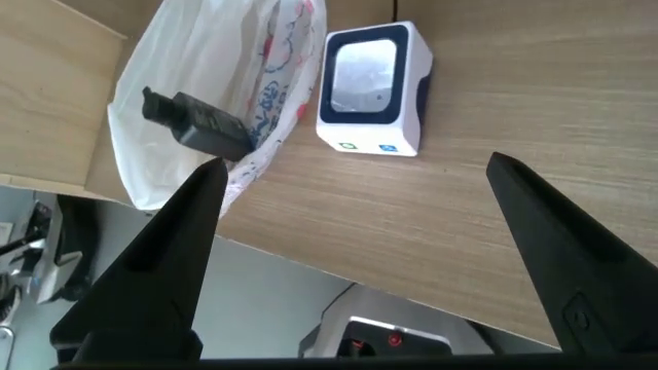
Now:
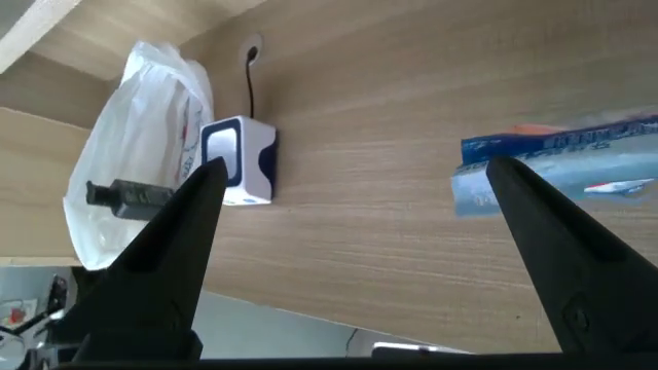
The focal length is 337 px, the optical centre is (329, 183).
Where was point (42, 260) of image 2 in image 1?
[47, 184]
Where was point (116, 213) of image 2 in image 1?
[180, 137]
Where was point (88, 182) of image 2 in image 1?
[146, 88]
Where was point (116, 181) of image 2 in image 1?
[180, 94]
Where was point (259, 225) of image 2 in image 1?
[388, 184]
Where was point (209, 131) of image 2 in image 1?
[342, 40]
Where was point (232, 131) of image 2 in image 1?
[389, 43]
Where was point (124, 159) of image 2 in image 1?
[187, 69]
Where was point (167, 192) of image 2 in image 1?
[236, 123]
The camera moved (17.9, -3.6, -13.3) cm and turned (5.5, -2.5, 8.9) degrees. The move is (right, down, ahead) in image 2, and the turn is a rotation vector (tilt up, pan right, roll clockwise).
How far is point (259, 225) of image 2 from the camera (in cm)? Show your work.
In image 1: (388, 184)
Lens distortion: small
With the camera's turn undone = (388, 184) rotated by (-5.5, 2.5, -8.9) degrees = (405, 206)
Shift in x = 405 − 259 = 146 px
Pixels from centre = 405 − 329 = 76 px
Depth = (focal length × move right − pixels from centre × move ahead) / shift = (337 × 17.9 − 76 × (-13.3)) / 146 = (6032.3 − (-1010.8)) / 146 = 7043.1 / 146 = 48.2 cm
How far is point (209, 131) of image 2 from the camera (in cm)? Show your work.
In image 1: (342, 40)
Lens distortion: small
With the camera's turn undone = (342, 40) rotated by (-5.5, 2.5, -8.9) degrees = (337, 75)
Shift in x = 337 − 209 = 128 px
Pixels from centre = 337 − 329 = 8 px
Depth = (focal length × move right − pixels from centre × move ahead) / shift = (337 × 17.9 − 8 × (-13.3)) / 128 = (6032.3 − (-106.4)) / 128 = 6138.7 / 128 = 48.0 cm
